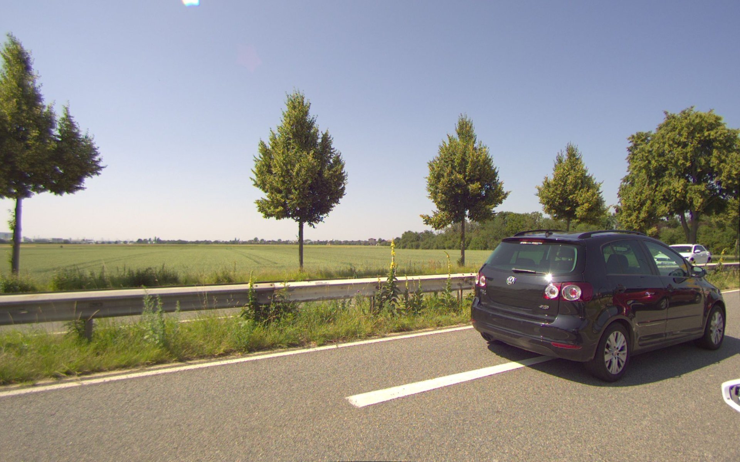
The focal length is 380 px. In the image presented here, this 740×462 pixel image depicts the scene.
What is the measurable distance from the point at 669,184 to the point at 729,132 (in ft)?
27.9

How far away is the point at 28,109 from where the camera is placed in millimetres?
14529

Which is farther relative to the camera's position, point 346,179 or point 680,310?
point 346,179

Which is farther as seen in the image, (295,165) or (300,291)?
(295,165)

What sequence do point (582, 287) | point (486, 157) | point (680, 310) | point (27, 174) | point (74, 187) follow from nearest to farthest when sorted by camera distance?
1. point (582, 287)
2. point (680, 310)
3. point (27, 174)
4. point (74, 187)
5. point (486, 157)

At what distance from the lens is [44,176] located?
15750 millimetres

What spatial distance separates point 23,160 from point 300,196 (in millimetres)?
10782

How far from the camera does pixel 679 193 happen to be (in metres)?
43.7

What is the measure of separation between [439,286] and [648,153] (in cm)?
4954

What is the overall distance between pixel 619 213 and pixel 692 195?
25.2 feet

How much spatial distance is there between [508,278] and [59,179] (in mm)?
19933

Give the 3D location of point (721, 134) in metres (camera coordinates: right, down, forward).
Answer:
(38.38, -10.50, 41.81)

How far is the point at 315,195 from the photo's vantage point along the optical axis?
2082 centimetres

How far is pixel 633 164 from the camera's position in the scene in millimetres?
45235

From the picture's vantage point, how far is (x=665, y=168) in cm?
4342

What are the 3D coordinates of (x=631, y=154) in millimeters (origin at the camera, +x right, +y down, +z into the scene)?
(31160, -9168, 45795)

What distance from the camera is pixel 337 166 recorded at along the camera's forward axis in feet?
69.6

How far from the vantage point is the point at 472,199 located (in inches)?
1080

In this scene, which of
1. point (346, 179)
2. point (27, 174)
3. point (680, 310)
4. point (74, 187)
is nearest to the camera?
point (680, 310)

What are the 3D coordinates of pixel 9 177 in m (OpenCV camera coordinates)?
(-14.08, -2.09, 14.70)

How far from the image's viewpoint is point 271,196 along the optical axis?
63.4 ft

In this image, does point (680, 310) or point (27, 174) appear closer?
point (680, 310)

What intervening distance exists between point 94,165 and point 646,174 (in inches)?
2103
